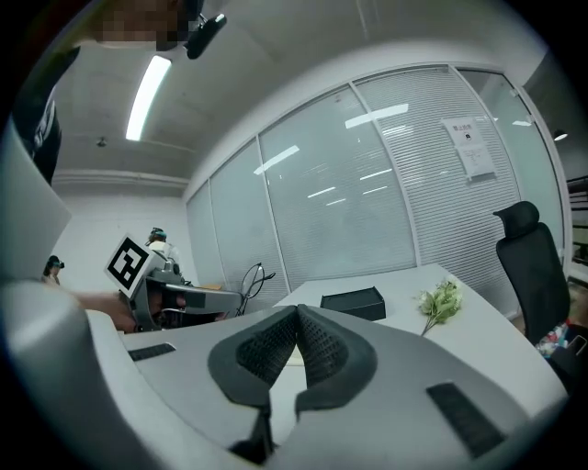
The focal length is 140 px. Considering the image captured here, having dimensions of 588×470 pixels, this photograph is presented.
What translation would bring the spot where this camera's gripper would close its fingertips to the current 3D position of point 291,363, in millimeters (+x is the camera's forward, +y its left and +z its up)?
(236, 11, -336)

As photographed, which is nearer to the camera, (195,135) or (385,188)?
(385,188)

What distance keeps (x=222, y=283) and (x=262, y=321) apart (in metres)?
2.397

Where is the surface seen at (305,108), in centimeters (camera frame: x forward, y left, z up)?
(114.9, -8.4, 132.7)

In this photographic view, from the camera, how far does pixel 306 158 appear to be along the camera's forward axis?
119.0 centimetres

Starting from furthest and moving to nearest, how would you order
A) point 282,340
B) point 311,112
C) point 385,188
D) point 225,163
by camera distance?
point 225,163
point 311,112
point 385,188
point 282,340

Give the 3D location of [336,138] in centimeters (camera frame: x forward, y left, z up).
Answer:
(103.8, -33.9, 85.1)

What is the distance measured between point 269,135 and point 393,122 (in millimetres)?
1265

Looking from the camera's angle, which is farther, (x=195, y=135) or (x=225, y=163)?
(x=195, y=135)

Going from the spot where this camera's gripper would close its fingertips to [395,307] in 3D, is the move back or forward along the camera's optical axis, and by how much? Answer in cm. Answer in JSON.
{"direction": "forward", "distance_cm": 36.8}

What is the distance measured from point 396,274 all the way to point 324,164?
3.340 feet

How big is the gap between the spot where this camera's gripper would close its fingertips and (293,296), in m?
0.912

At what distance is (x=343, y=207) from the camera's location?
106.6 centimetres

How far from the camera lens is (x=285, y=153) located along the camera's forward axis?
4.263ft

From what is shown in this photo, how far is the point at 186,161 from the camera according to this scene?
8.842 feet

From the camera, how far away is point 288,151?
128.2 centimetres

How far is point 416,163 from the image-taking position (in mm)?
765

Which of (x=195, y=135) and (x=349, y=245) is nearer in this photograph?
(x=349, y=245)

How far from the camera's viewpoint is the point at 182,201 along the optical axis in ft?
9.056

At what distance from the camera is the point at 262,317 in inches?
3.42

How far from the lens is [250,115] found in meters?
1.554

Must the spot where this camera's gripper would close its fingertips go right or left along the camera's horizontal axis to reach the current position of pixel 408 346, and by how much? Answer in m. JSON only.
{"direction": "right", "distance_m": 0.060}

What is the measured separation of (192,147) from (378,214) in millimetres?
3987

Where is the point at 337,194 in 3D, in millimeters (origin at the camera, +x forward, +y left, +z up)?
(1079, -325, 343)

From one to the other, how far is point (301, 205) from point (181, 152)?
11.655 ft

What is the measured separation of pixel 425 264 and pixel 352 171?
893 mm

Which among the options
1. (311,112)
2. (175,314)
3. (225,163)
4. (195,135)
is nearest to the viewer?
(175,314)
